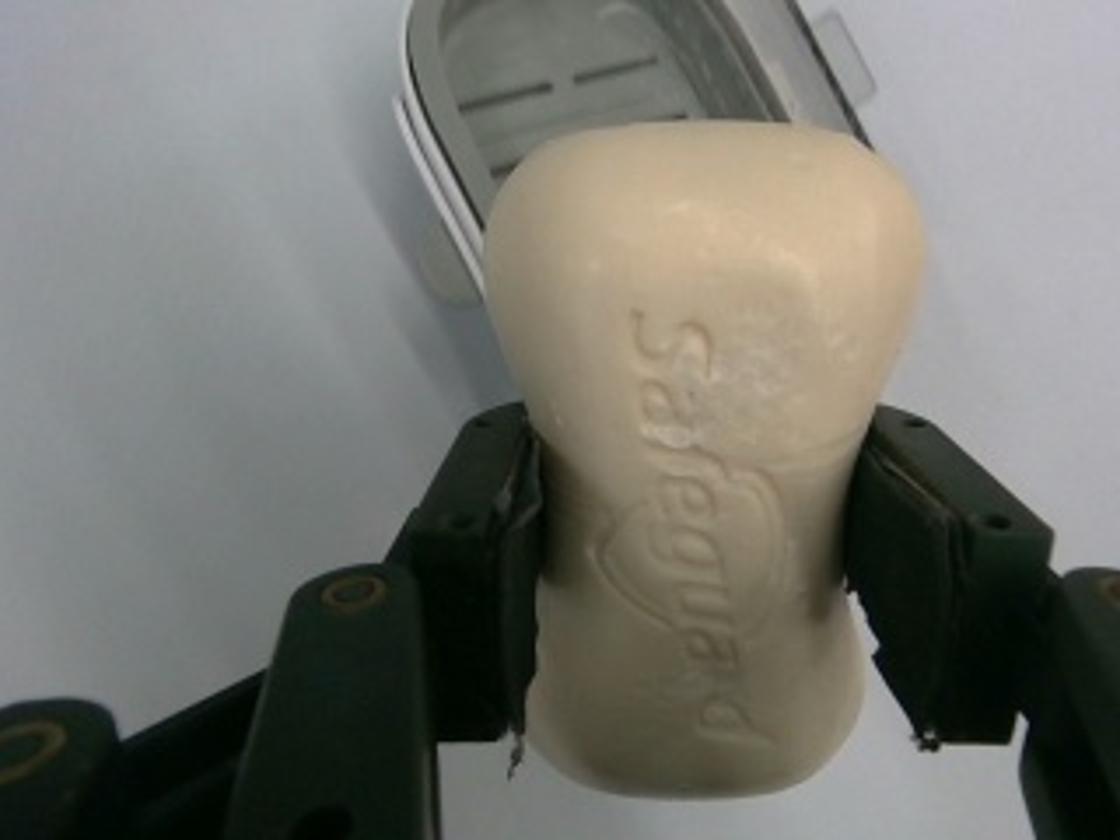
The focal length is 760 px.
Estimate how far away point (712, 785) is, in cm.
9.5
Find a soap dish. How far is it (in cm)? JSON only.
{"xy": [530, 71], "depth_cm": 18.1}
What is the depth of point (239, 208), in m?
0.197
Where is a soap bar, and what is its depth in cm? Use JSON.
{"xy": [705, 246], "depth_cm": 7.6}
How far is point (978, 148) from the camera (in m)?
0.234
